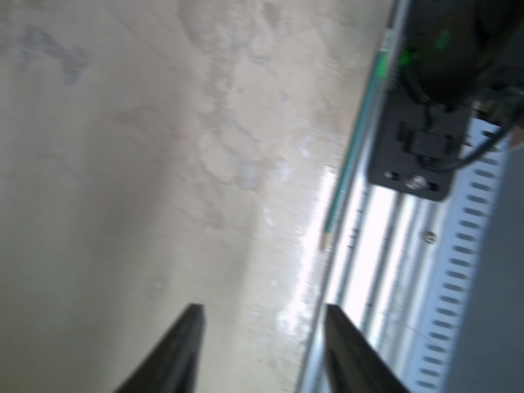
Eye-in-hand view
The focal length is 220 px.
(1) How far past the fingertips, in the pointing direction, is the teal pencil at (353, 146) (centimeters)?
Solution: 12.2cm
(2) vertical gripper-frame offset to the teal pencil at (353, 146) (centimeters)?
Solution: 3.6cm up
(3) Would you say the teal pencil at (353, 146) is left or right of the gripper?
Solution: right
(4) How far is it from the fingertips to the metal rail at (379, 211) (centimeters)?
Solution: 14.1cm
